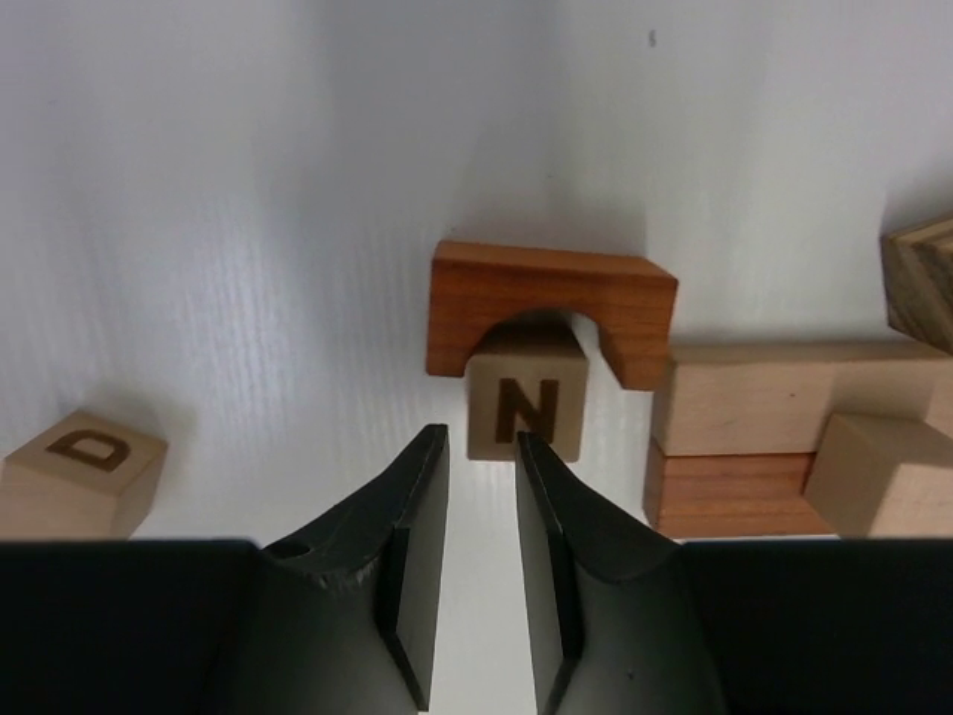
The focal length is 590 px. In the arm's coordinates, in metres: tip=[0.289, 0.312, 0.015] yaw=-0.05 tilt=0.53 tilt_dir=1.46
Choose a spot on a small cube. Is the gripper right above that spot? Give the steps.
Small cube: pixel (527, 371)
Where the gripper would land: (476, 445)
Gap right in the image ~ 0.013 m
Gap up in the image ~ 0.020 m
Image right, in the arm's axes = (cos(yaw), sin(yaw)) = (cos(-0.05), sin(-0.05)) = (0.999, -0.050)
Image up, in the arm's axes = (-sin(yaw), cos(yaw)) = (0.050, 0.999)
Move = gap right * image right + gap up * image up = 0.013 * (0.999, -0.050) + 0.020 * (0.050, 0.999) = (0.014, 0.019) m
Goal = tip + move = (0.289, 0.312) + (0.014, 0.019) = (0.303, 0.331) m
Distance to move = sqrt(0.014**2 + 0.019**2) = 0.024 m
Lined up (within 0.02 m)? 0.024 >= 0.02, so no
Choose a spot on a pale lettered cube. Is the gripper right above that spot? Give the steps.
Pale lettered cube: pixel (882, 475)
Where the gripper would land: (476, 445)
Gap right in the image ~ 0.101 m
Gap up in the image ~ -0.005 m
Image right, in the arm's axes = (cos(yaw), sin(yaw)) = (cos(-0.05), sin(-0.05)) = (0.999, -0.050)
Image up, in the arm's axes = (-sin(yaw), cos(yaw)) = (0.050, 0.999)
Move = gap right * image right + gap up * image up = 0.101 * (0.999, -0.050) + (-0.005) * (0.050, 0.999) = (0.101, -0.010) m
Goal = tip + move = (0.289, 0.312) + (0.101, -0.010) = (0.390, 0.302) m
Distance to move = sqrt(0.101**2 + (-0.010)**2) = 0.101 m
Lined up (within 0.02 m)? 0.101 >= 0.02, so no
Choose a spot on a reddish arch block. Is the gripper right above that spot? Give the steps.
Reddish arch block: pixel (481, 283)
Where the gripper would land: (476, 445)
Gap right in the image ~ 0.002 m
Gap up in the image ~ 0.041 m
Image right, in the arm's axes = (cos(yaw), sin(yaw)) = (cos(-0.05), sin(-0.05)) = (0.999, -0.050)
Image up, in the arm's axes = (-sin(yaw), cos(yaw)) = (0.050, 0.999)
Move = gap right * image right + gap up * image up = 0.002 * (0.999, -0.050) + 0.041 * (0.050, 0.999) = (0.004, 0.041) m
Goal = tip + move = (0.289, 0.312) + (0.004, 0.041) = (0.293, 0.353) m
Distance to move = sqrt(0.004**2 + 0.041**2) = 0.041 m
Lined up (within 0.02 m)? 0.041 >= 0.02, so no
